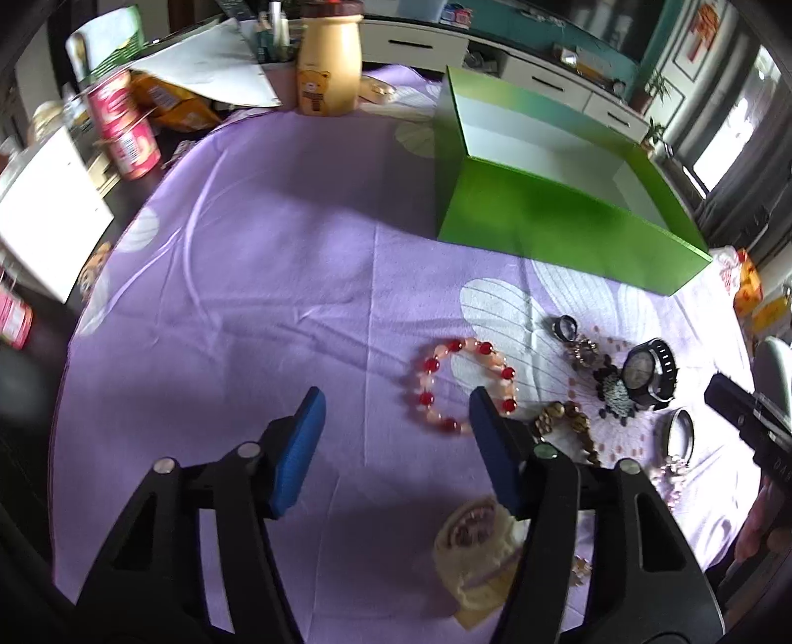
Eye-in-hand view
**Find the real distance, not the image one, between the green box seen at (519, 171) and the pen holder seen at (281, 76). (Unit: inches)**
11.1

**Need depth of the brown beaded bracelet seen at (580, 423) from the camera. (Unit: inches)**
6.0

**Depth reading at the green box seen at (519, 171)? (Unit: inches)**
5.9

